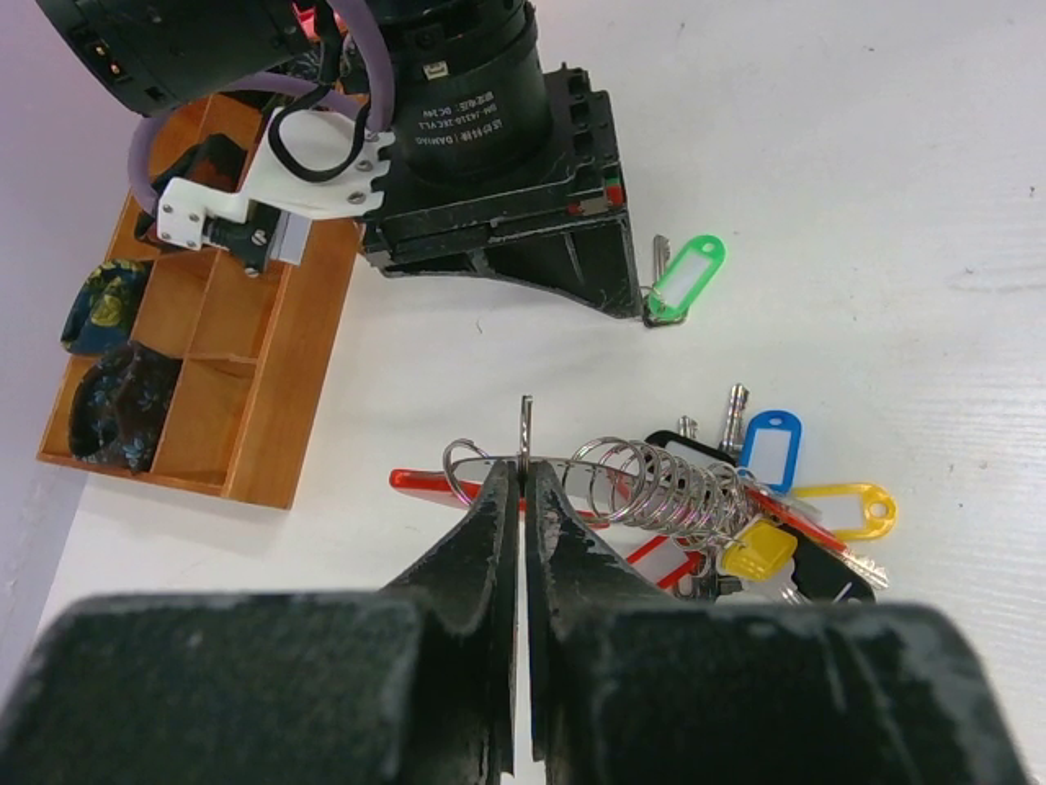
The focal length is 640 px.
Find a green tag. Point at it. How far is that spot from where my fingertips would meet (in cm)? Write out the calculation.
Where the fingertips would meet: pixel (522, 474), depth ≈ 14.9 cm
Green tag: pixel (685, 278), depth ≈ 31.7 cm
Forward = object depth - fingertip depth = 31.7 - 14.9 = 16.8 cm
Right of the fingertips ≈ 7.8 cm
Down from the fingertips ≈ -7.5 cm
Total distance = sqrt(forward^2 + right^2 + down^2) = sqrt(16.8^2 + 7.8^2 + (-7.5)^2) = 20.0 cm
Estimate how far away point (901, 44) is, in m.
0.30
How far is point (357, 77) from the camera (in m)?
0.20
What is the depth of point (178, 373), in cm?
43.8
